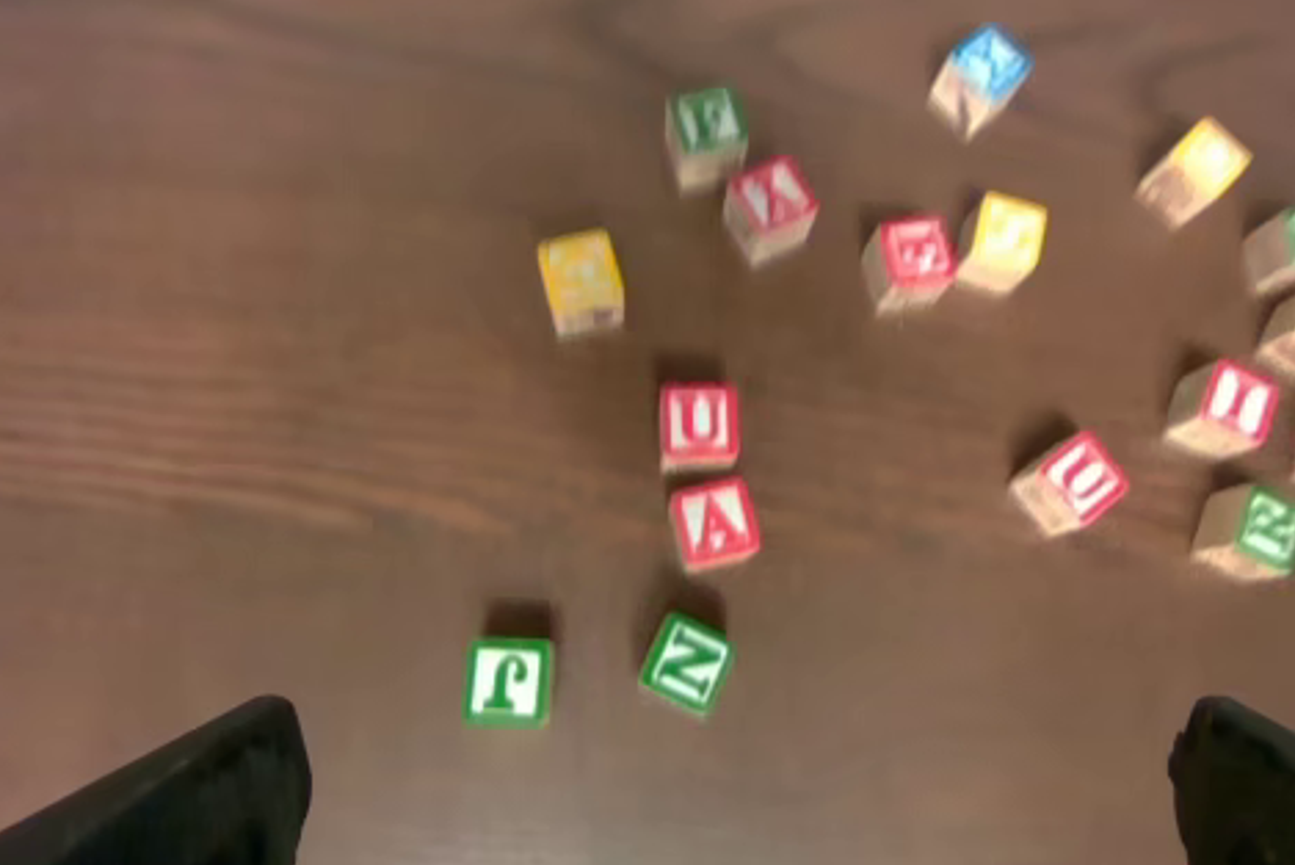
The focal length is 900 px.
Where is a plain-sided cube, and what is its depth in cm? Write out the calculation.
Location: (987, 70)
Edge pixels: (951, 53), (1004, 105)
Apparent span = √((1004 − 951)² + (105 − 53)²) = 74 px
Real span ≈ 3.5 cm
Distance = focal length × real span ÷ apparent span = 900 × 3.5 ÷ 74 = 42.6 cm
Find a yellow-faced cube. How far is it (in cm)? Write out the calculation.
Location: (1006, 225)
Edge pixels: (988, 292), (1012, 198)
Apparent span = √((1012 − 988)² + (292 − 198)²) = 97 px
Real span ≈ 4.3 cm
Distance = focal length × real span ÷ apparent span = 900 × 4.3 ÷ 97 = 39.9 cm
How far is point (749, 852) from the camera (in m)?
0.35
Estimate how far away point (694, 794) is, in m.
0.36
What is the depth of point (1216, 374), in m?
0.39
